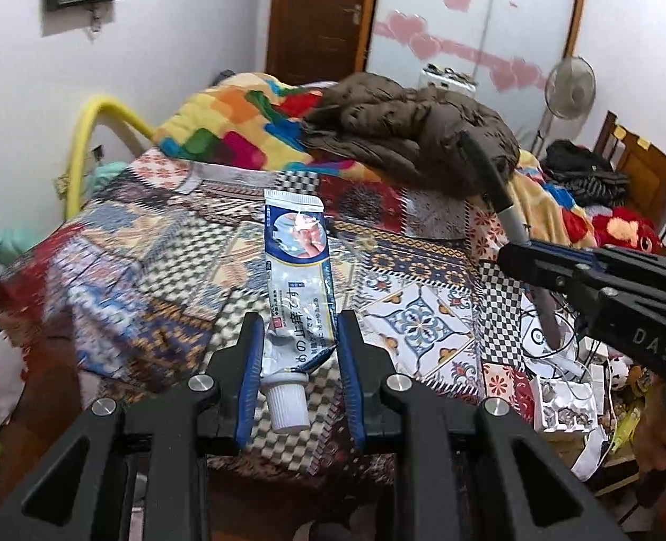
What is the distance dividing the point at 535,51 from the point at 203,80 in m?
2.38

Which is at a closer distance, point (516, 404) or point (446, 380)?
point (446, 380)

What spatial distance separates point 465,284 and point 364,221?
277 millimetres

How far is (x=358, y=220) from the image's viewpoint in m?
0.74

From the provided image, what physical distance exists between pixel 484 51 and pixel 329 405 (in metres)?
2.36

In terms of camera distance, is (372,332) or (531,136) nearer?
(372,332)

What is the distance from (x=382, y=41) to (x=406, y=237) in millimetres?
1867

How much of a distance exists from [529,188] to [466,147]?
794 millimetres

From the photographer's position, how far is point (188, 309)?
1.472 ft

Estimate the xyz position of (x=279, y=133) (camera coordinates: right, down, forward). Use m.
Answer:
(-0.146, -0.386, 0.850)

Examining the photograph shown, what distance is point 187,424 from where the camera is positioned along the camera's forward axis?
0.206 feet

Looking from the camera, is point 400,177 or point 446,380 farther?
point 400,177

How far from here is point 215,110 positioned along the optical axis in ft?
2.65

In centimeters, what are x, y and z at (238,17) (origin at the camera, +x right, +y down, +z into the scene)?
(-68.8, -194.6, 187.8)

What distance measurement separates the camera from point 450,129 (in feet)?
1.95

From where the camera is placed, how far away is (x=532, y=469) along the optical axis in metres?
0.05

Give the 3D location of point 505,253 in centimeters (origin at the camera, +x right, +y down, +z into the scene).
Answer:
(9.0, -0.7, 15.3)

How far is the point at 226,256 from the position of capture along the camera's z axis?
54.2 centimetres

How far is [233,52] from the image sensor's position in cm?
204.2

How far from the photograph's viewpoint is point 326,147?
789 millimetres

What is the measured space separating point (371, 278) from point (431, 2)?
210.4cm

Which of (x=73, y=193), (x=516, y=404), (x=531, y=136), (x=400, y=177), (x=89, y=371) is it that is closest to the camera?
(x=89, y=371)

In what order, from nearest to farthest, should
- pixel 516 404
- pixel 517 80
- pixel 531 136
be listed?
pixel 516 404
pixel 517 80
pixel 531 136
